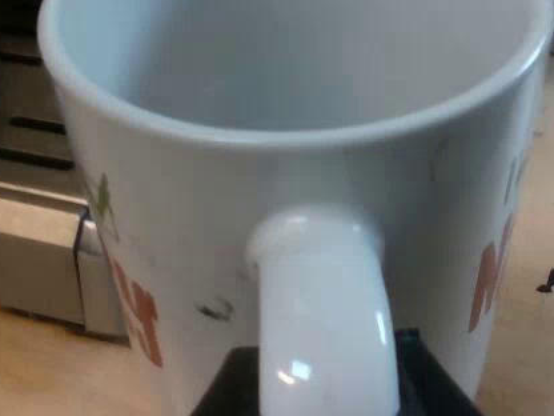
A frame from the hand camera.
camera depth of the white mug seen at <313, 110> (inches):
7.6
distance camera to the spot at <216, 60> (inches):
7.2
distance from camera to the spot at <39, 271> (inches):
11.4
